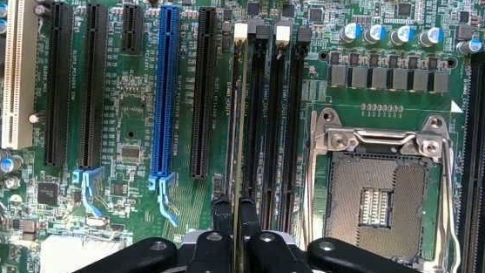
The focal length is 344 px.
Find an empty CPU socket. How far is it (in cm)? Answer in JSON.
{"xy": [379, 198], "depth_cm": 18.2}
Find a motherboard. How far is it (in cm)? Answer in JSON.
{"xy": [127, 127], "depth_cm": 19.3}
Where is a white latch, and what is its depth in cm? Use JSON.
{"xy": [239, 32], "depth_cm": 16.8}
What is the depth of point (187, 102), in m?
0.19
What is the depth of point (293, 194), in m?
0.18
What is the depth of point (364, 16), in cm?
18.2
